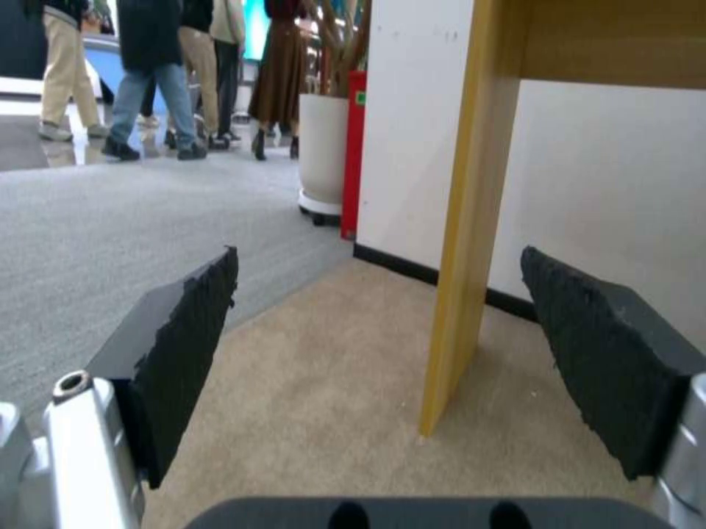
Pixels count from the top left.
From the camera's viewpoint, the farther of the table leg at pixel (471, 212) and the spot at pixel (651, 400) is the table leg at pixel (471, 212).
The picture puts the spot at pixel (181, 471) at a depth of 607 millimeters.
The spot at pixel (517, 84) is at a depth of 804 millimeters.
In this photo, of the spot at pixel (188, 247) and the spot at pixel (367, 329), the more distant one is the spot at pixel (188, 247).
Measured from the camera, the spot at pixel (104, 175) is 2156 millimeters away.
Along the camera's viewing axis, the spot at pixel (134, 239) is 1418 millimeters out.
